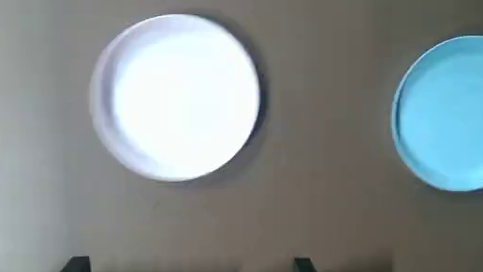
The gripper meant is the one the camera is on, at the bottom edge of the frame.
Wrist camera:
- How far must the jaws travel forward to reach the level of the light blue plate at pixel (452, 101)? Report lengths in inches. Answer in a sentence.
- For the fingertips to be even with the light blue plate at pixel (452, 101), the arm must advance 12in.
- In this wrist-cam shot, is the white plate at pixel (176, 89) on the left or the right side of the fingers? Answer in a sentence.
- To grasp the white plate at pixel (176, 89), the jaws have to slide left.
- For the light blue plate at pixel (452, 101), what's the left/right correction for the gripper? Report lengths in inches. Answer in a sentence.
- The left-right offset of the light blue plate at pixel (452, 101) with respect to the end effector is 12in right.
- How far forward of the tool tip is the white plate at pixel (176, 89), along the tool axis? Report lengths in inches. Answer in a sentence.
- The white plate at pixel (176, 89) lies ahead of the gripper tips, along the gripper axis, by 11in.
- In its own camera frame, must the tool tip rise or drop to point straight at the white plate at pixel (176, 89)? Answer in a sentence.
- In my own camera frame, to point at the white plate at pixel (176, 89) I have to go up.
